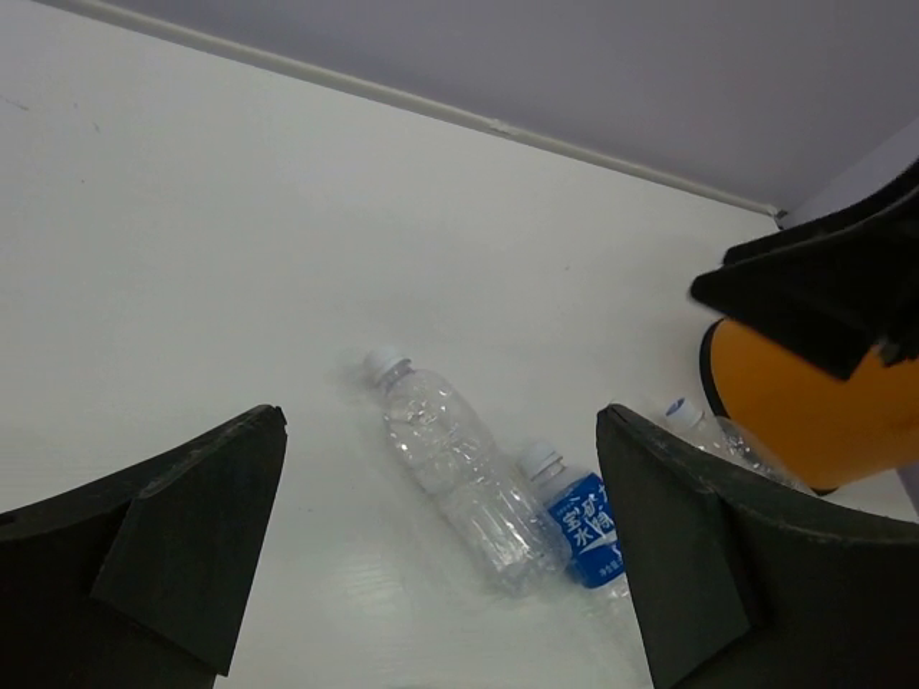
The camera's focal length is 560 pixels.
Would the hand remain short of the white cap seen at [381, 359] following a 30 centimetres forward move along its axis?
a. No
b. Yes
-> a. No
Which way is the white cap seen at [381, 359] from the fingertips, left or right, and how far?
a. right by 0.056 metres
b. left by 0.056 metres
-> b. left by 0.056 metres
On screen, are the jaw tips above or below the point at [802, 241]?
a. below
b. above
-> a. below
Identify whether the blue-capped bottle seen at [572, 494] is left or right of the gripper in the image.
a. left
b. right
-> b. right
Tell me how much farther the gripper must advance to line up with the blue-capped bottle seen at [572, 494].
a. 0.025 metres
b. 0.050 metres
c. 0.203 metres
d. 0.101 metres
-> d. 0.101 metres
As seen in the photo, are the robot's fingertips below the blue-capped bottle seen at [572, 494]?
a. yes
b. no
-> b. no
